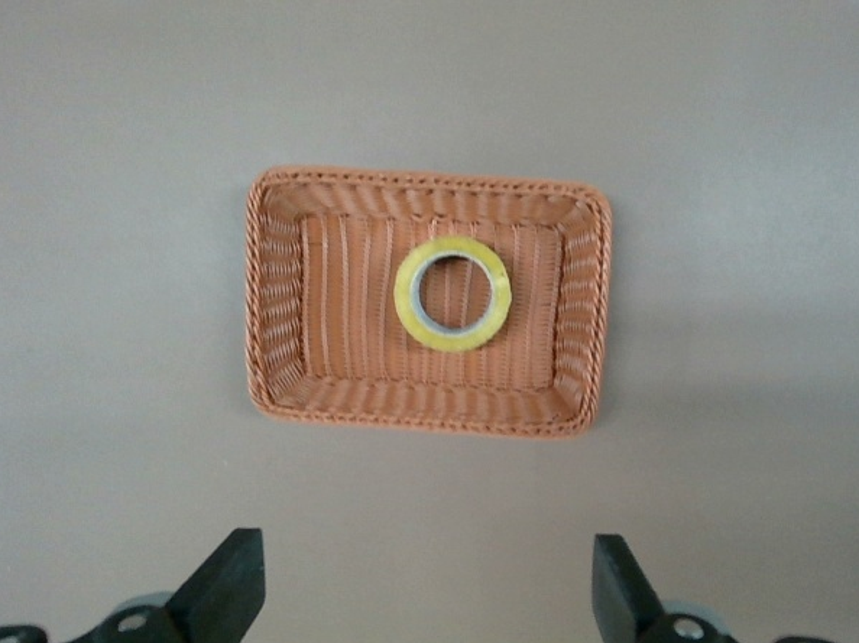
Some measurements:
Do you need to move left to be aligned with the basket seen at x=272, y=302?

yep

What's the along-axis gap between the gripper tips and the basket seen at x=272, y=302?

40.1 cm

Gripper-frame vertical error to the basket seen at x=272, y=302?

7.7 cm up

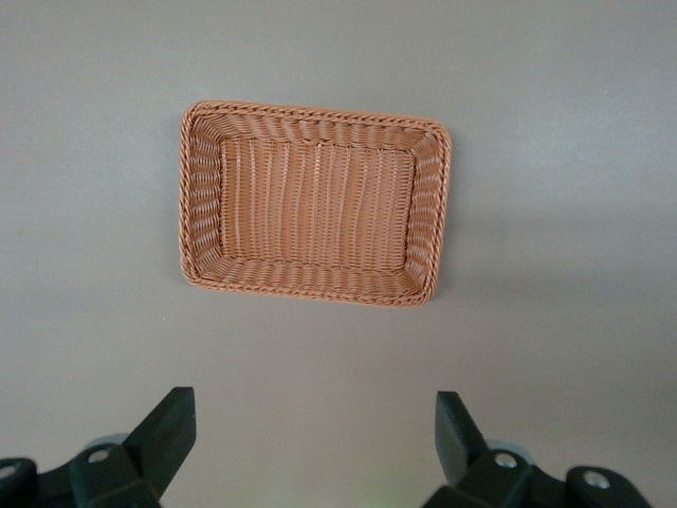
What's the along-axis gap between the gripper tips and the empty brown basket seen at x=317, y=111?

36.5 cm

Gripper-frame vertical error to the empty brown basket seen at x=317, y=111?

21.4 cm up

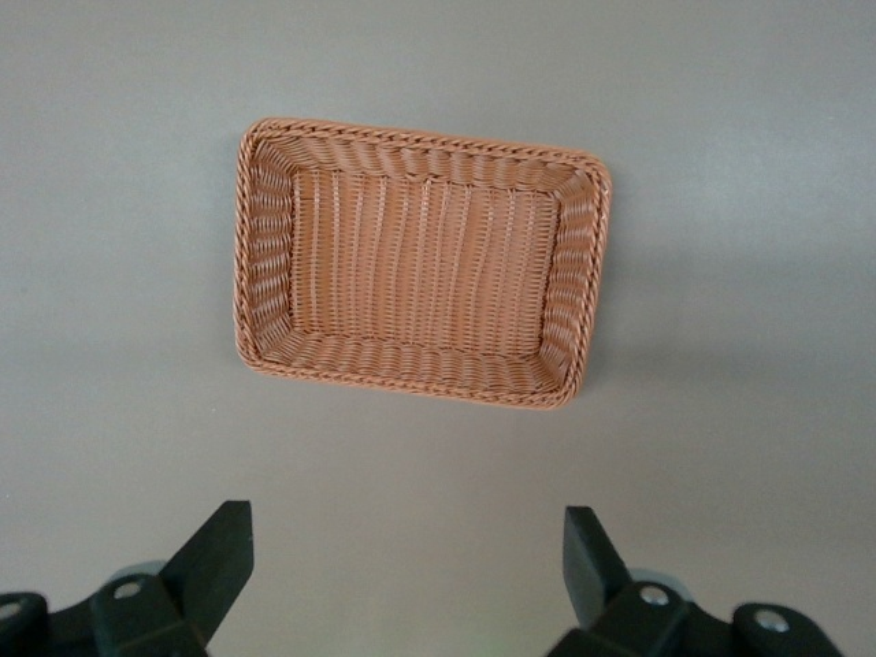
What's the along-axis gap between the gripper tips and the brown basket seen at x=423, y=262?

40.2 cm

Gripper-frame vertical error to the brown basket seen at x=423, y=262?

10.3 cm up

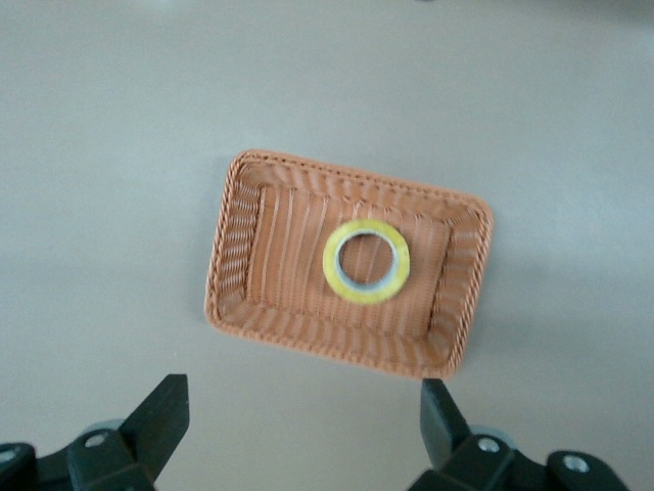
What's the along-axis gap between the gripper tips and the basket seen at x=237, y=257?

38.9 cm

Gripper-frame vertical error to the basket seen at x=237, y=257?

1.8 cm up

